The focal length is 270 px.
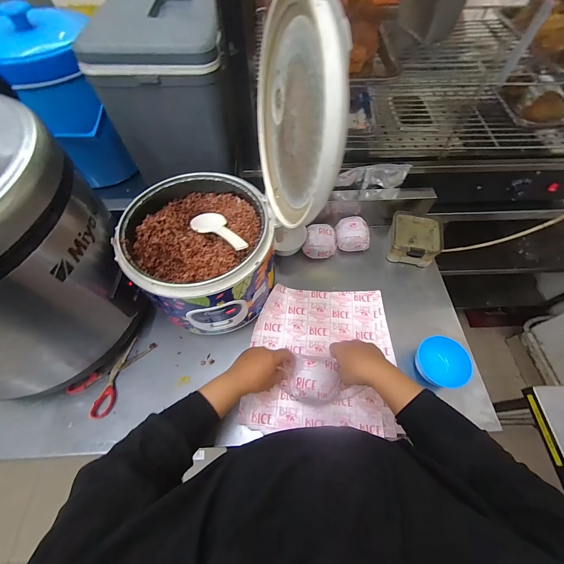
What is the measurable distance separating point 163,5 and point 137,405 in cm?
79.2

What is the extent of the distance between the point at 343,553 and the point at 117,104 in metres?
0.71

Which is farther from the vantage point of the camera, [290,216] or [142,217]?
[142,217]

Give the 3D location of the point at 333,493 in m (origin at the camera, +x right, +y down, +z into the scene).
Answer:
(0.048, 0.197, 0.256)

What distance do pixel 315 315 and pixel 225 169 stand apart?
1.291ft

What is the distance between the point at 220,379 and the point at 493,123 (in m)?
0.82

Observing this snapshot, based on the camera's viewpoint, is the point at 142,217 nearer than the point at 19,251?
No

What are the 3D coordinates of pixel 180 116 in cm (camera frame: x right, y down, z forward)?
(-20.2, -33.1, 54.5)

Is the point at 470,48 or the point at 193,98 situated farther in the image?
the point at 470,48

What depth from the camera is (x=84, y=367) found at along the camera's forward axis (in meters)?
0.49

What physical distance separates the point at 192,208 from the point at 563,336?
4.914 feet

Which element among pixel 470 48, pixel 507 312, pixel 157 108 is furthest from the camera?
pixel 507 312

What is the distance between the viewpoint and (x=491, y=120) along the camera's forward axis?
65.6 cm

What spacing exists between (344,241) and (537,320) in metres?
1.19

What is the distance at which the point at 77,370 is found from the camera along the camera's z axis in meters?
0.49

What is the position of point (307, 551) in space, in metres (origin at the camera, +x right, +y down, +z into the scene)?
(0.019, 0.204, 0.207)

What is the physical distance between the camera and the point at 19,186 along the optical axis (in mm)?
304

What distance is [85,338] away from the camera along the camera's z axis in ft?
1.56

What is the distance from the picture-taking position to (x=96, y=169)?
0.63 meters

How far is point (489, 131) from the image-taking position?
63.8 centimetres

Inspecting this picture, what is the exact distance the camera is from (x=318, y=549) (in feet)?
0.68

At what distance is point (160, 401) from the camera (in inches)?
20.11

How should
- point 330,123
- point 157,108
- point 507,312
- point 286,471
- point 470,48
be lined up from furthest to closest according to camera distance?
1. point 507,312
2. point 470,48
3. point 157,108
4. point 286,471
5. point 330,123
